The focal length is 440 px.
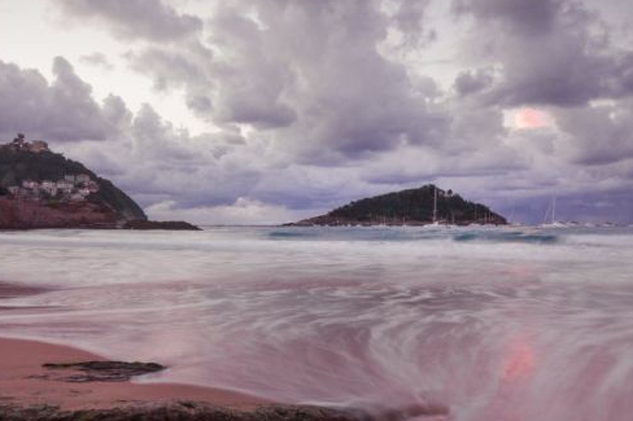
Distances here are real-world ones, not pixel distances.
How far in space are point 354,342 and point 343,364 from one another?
0.85 m

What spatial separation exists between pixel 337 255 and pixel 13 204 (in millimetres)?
72568

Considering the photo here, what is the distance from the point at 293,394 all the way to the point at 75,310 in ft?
14.1

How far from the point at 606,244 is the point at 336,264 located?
26.2 metres

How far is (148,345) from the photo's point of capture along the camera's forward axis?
4281 mm

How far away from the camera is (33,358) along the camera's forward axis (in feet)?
11.3

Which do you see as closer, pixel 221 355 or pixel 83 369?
pixel 83 369

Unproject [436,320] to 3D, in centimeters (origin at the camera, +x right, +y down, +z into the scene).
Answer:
(166, 155, 610)

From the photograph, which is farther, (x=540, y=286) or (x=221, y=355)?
(x=540, y=286)

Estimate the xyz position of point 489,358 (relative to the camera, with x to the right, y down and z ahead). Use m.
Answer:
(1.73, 1.49, 4.41)

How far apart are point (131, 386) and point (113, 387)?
13 centimetres

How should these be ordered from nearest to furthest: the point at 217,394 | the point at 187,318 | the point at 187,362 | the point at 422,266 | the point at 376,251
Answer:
the point at 217,394 < the point at 187,362 < the point at 187,318 < the point at 422,266 < the point at 376,251

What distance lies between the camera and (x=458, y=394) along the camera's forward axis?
3.33 m

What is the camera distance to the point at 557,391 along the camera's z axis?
11.3 ft

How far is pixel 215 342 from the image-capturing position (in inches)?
179

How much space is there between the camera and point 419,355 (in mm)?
4438

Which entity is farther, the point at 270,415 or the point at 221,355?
the point at 221,355

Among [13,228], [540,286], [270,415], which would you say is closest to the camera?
[270,415]

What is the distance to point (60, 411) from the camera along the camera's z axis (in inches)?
74.8

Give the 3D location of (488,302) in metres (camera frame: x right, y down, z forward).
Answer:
(2.98, 1.63, 7.71)

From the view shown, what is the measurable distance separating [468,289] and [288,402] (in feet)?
24.1

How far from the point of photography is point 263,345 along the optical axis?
4595 millimetres

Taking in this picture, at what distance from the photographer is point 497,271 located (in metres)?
13.7
